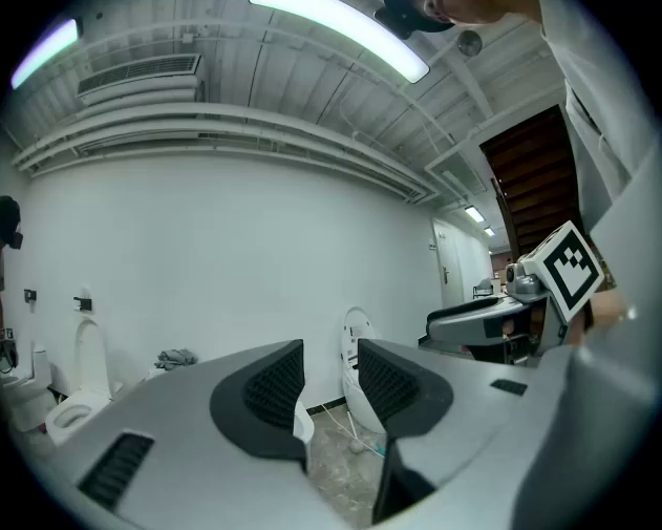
When the spot at x=298, y=252 and the spot at x=216, y=245 are compared by distance to the camera, the closer is the spot at x=216, y=245.
Relative to the camera, the spot at x=252, y=193 sits at a depth of 1301 mm.
The straight-line distance between the spot at x=252, y=193 and the spot at x=198, y=163 is 659 mm.
Along the camera's viewing axis, the spot at x=225, y=253 is 1127 mm out.
From the lens, the spot at x=198, y=163 is about 1090 mm away.
The camera sees the spot at x=241, y=244 at a depth of 1199 mm.
The range from the camera to the spot at x=394, y=234 is 2064 mm.
